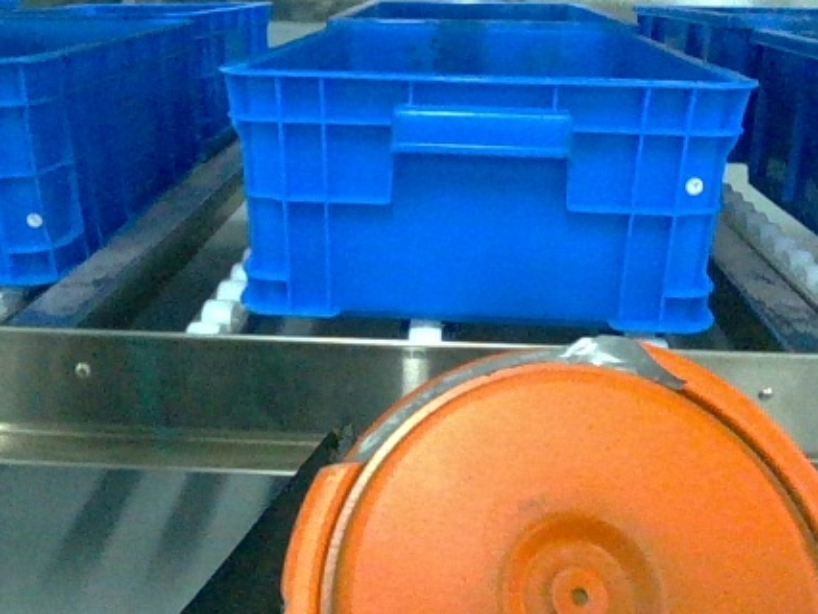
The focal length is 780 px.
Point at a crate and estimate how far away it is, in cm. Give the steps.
Position in the image: (444, 169)
Endpoints: (244, 161), (720, 182)
Size in pixels = √((720 − 244)² + (182 − 161)²) = 476 px
Physical size ≈ 29.5 cm
Depth = focal length × physical size / size in pixels = 780 × 29.5 / 476 = 48.3 cm
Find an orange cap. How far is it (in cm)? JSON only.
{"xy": [573, 534], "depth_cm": 6.6}
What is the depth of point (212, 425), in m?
0.473
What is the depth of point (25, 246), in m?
0.547
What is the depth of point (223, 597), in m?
0.066
